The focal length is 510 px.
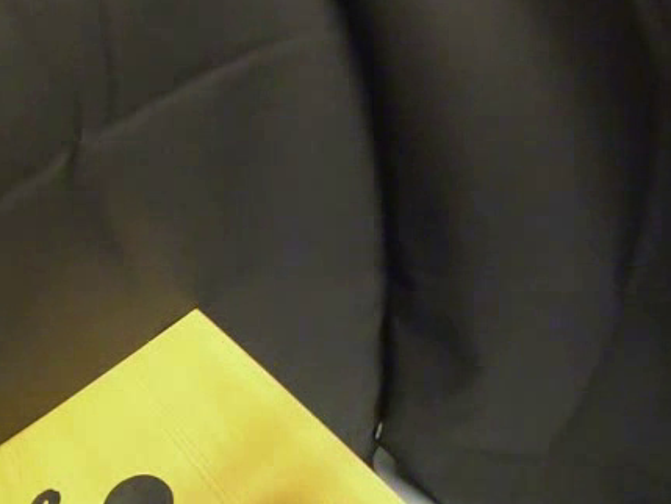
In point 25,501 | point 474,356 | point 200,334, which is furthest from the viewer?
point 474,356

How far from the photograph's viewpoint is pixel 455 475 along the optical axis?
683mm

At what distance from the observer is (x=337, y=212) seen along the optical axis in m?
0.466

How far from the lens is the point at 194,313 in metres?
0.391

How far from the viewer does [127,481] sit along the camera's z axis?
296 mm

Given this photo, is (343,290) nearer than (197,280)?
No

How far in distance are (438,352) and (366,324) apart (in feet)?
0.322

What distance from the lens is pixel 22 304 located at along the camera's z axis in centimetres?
26.4

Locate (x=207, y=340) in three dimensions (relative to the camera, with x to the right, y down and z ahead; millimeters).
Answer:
(-106, 83, 400)

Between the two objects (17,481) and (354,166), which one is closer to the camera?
(17,481)

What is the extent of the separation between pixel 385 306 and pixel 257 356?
192 mm

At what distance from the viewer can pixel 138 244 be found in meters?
0.317

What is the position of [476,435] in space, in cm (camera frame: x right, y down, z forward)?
(21.1, 24.8, 62.0)

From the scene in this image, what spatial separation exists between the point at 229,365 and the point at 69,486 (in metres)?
0.164

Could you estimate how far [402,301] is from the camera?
1.915ft

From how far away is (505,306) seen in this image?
51.1 centimetres

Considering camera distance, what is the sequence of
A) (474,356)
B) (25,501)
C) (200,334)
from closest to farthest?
(25,501) < (200,334) < (474,356)

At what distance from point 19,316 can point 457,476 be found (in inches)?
26.00

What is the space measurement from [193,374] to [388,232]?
27.1 cm

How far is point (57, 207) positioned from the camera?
0.258 meters

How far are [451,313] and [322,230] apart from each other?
19.3 centimetres

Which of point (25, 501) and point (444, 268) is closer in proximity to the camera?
point (25, 501)

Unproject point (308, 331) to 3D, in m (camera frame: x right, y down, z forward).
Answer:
(-0.027, 0.091, 0.516)
